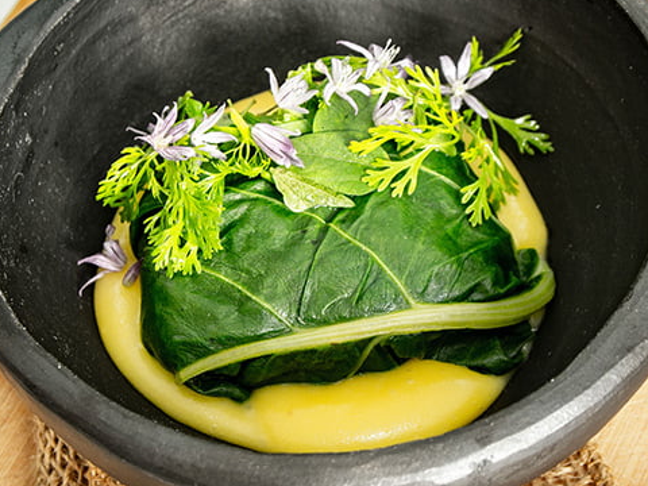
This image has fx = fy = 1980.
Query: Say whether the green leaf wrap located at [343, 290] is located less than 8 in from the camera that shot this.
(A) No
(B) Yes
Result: (A)
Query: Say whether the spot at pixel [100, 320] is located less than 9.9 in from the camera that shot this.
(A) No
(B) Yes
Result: (A)
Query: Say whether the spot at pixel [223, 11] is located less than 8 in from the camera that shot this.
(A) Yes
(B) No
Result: (B)
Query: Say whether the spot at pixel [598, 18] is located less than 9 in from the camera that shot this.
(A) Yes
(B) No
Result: (B)
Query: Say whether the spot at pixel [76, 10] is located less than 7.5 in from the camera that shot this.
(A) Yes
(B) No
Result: (B)
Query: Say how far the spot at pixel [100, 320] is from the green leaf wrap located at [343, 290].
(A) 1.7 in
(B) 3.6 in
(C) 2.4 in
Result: (C)
